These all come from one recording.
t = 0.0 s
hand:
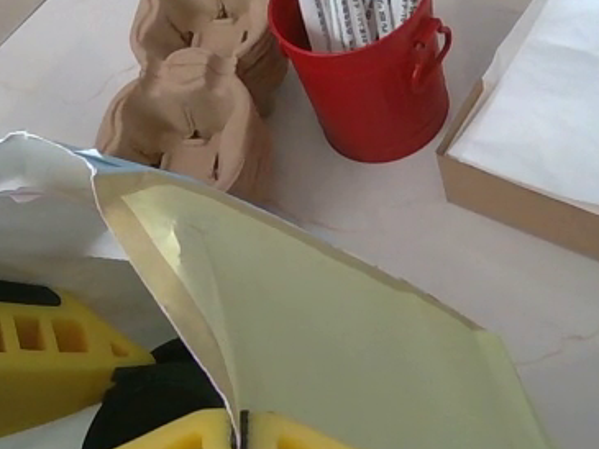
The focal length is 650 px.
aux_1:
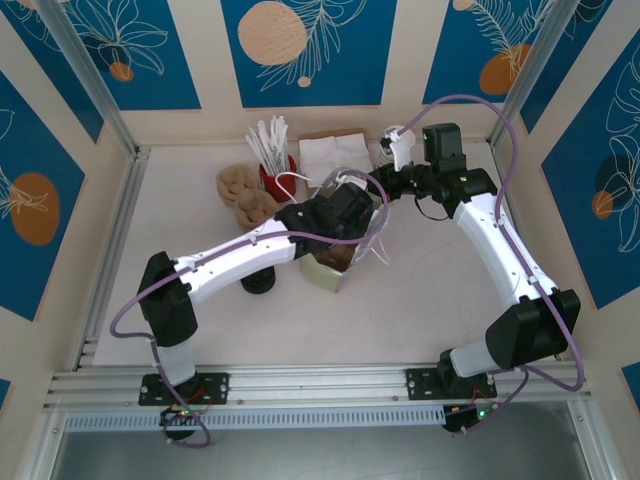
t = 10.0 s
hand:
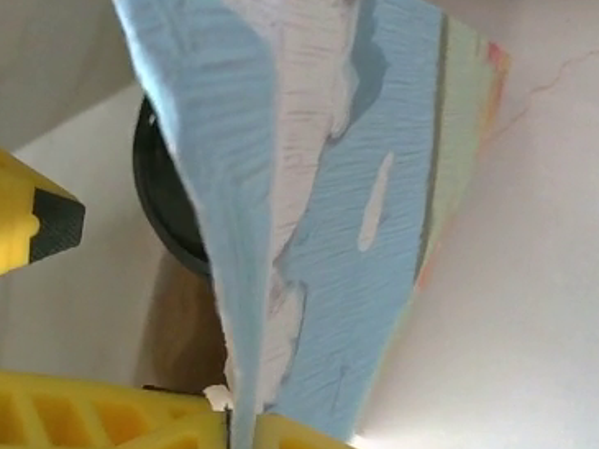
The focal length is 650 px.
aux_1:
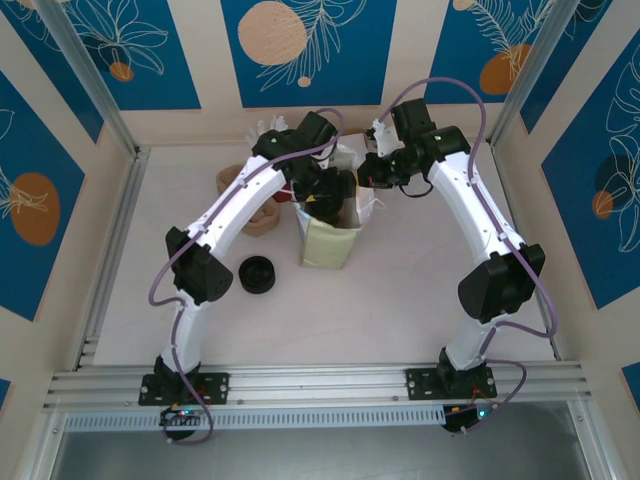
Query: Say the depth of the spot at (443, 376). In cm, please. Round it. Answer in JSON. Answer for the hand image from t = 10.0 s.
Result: {"result_cm": 33}
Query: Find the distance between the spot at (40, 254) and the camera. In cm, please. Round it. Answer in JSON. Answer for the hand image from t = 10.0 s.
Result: {"result_cm": 18}
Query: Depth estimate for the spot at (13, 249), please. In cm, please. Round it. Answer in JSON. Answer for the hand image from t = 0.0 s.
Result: {"result_cm": 13}
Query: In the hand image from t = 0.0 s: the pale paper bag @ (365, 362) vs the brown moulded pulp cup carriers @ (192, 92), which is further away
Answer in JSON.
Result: {"result": "brown moulded pulp cup carriers"}
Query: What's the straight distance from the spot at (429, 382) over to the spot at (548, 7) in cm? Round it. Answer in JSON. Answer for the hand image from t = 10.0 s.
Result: {"result_cm": 19}
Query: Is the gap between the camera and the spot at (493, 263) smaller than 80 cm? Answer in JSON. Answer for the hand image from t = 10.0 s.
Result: {"result": true}
